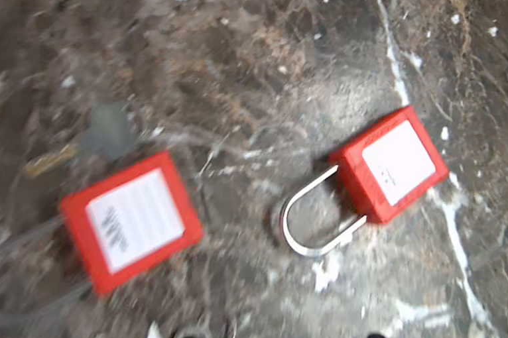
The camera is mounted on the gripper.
the big red padlock near (388,166) aperture needed - 38 mm
max dimension of the big red padlock near (388,166) - 86 mm
depth at the big red padlock near (388,166) - 215 mm
